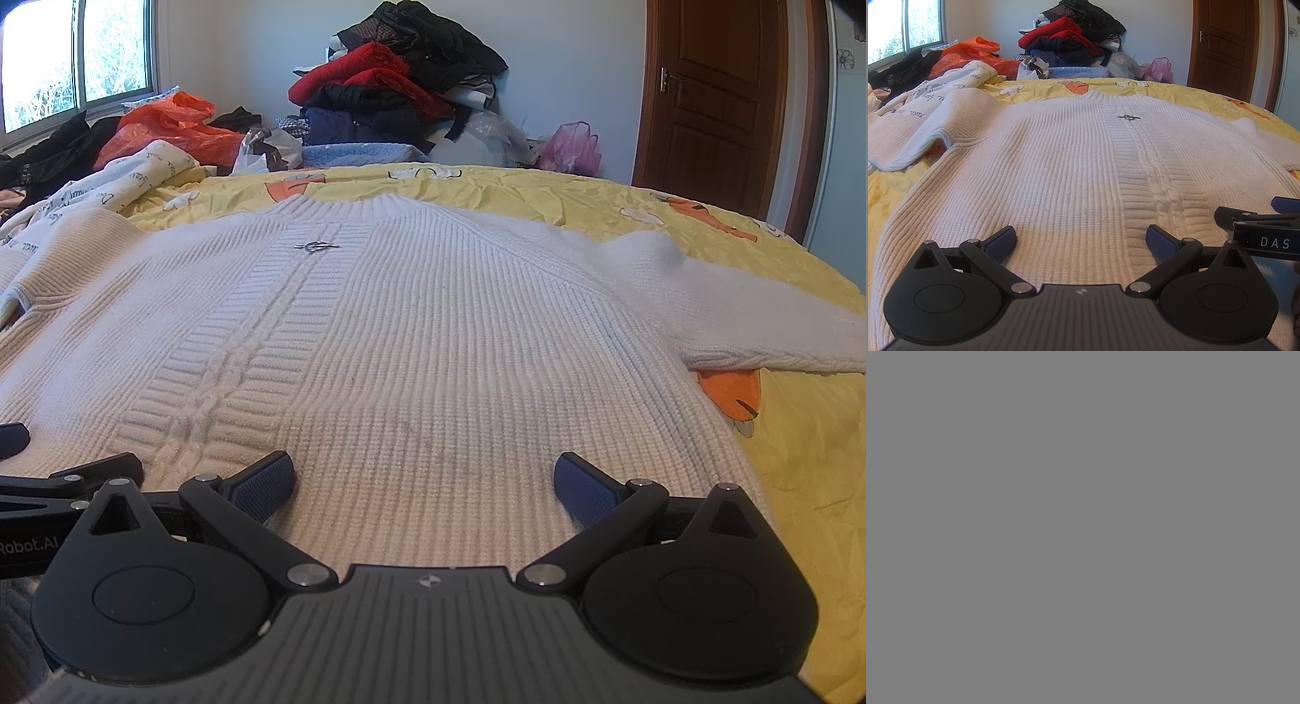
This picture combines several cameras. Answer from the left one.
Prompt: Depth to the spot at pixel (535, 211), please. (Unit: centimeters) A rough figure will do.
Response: 37 cm or so.

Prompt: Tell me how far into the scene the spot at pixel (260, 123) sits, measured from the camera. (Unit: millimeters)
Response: About 2122 mm.

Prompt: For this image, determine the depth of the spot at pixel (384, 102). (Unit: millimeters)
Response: About 1295 mm from the camera.

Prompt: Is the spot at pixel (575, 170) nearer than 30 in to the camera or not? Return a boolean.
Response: false

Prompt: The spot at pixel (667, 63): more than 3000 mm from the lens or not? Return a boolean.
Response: false

